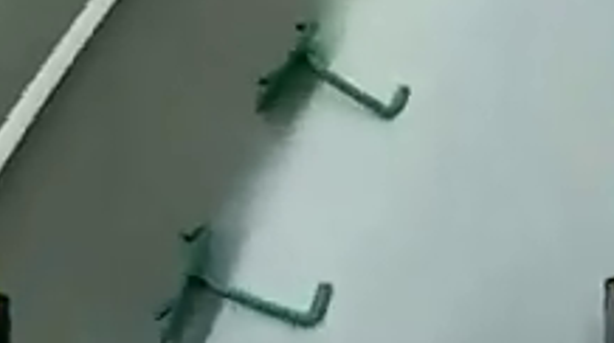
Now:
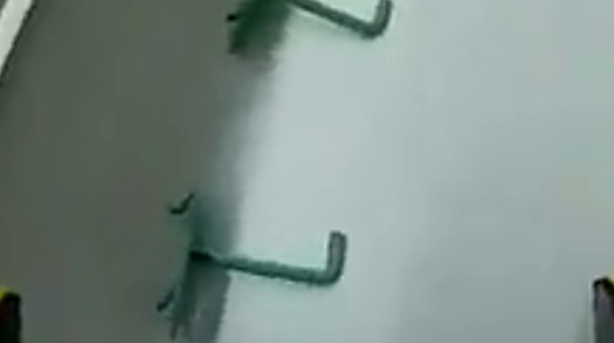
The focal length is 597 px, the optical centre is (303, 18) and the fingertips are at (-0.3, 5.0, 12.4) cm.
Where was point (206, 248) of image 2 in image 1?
[206, 276]
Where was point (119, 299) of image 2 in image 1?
[121, 307]
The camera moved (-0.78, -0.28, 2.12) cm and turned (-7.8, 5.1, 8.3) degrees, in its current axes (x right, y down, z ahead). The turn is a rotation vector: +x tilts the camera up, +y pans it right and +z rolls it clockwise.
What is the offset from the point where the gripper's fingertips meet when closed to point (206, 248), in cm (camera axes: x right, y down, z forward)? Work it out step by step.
Match in image 1: (206, 276)
Lens distortion: too large to triangulate
Depth by eye ≈ 15.4 cm
Right of the camera ≈ -2.6 cm
Down from the camera ≈ 6.3 cm
Offset = (right, down, depth) − fingertips = (-2.6, 6.3, 15.4) − (-0.3, 5.0, 12.4) = (-2.3, 1.3, 3.0) cm
If I closed now, would that point be between the fingertips? no
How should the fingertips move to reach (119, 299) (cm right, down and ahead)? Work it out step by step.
Match in image 1: (121, 307)
Lens distortion: too large to triangulate
Depth by eye ≈ 14.8 cm
Right of the camera ≈ -5.1 cm
Down from the camera ≈ 7.9 cm
Offset = (right, down, depth) − fingertips = (-5.1, 7.9, 14.8) − (-0.3, 5.0, 12.4) = (-4.8, 2.9, 2.4) cm
If I closed now, would that point be between the fingertips? no
